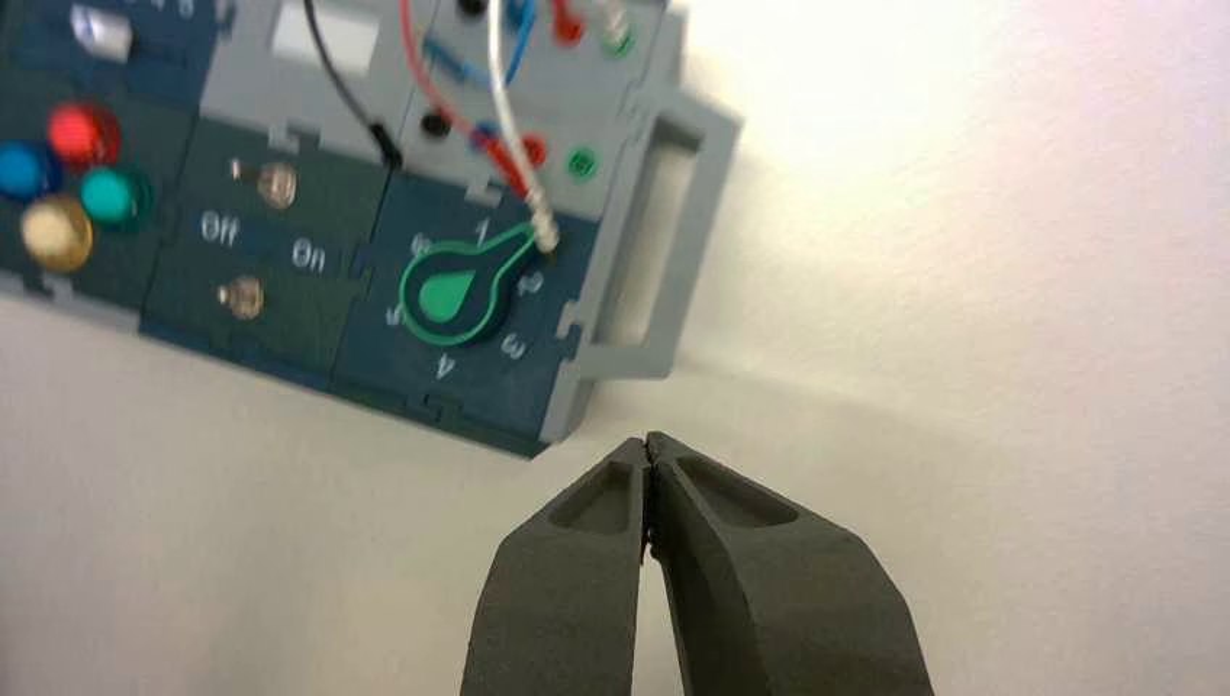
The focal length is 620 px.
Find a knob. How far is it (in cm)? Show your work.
Position in the image: (57, 231)
Opposite edges: (40, 199), (75, 269)
Span in the image = √((75 - 40)² + (269 - 199)²) = 78 px
Physical span ≈ 3.5 cm
Depth = focal length × physical span / span in the image = 620 × 3.5 / 78 = 27.8 cm
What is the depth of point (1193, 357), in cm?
32.6
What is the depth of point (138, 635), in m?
0.38
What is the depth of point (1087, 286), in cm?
33.1
